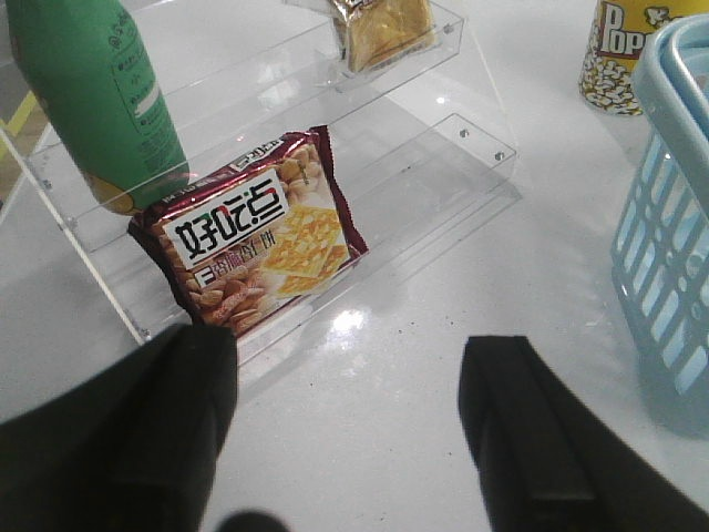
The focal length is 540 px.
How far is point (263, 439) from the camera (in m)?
0.370
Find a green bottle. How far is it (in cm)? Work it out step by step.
Pixel: (80, 54)
Endpoints: (49, 117), (150, 66)
Apparent size = sqrt((150 - 49)^2 + (117 - 66)^2) = 113 px
Actual size: about 6.2 cm
Distance = focal length * actual size / apparent size = 540 * 6.2 / 113 = 29.6 cm
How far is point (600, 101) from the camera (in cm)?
56.3
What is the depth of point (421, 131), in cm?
56.5
